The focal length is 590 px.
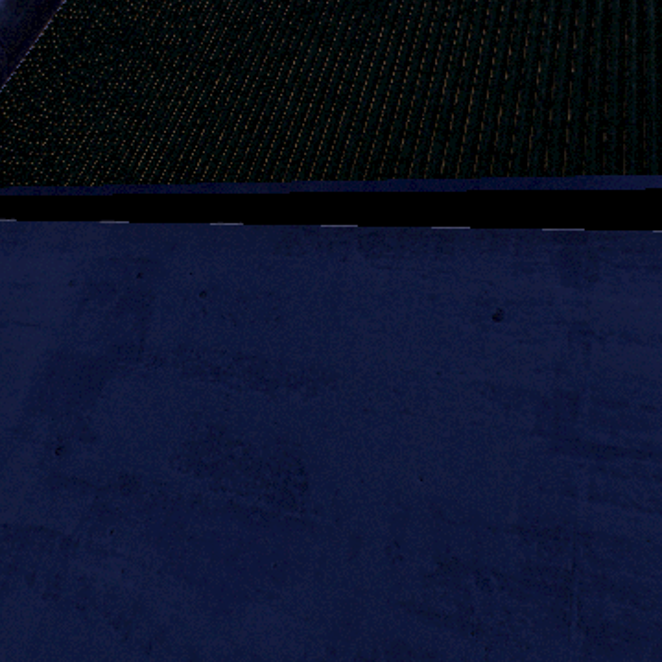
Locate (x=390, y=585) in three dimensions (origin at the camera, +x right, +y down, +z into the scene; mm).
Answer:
(203, 903, 2245)

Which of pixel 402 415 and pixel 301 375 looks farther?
pixel 301 375

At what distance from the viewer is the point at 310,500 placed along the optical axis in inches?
97.2

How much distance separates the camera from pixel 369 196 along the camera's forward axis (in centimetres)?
282

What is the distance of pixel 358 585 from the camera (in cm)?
228

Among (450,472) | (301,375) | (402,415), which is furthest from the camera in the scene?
(301,375)

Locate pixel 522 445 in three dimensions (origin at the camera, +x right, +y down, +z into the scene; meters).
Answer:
(0.71, 0.42, 2.33)

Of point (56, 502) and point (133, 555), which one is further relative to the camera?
point (56, 502)

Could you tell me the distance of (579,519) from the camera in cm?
217

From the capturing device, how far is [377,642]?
218 cm

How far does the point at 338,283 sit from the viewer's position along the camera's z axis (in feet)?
9.59

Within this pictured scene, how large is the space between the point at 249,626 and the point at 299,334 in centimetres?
122

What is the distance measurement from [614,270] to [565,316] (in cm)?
29

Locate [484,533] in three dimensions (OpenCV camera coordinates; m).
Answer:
(0.54, 0.71, 2.23)

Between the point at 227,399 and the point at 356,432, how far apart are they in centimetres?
66

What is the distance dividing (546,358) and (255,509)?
4.39ft

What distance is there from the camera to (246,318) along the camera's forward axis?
2.99m

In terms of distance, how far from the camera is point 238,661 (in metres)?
2.28

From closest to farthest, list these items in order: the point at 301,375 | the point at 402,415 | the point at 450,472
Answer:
the point at 450,472 < the point at 402,415 < the point at 301,375

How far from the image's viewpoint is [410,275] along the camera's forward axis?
2.82m

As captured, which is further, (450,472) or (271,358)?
(271,358)

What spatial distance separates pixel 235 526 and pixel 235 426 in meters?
0.43

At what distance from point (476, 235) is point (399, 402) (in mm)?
897
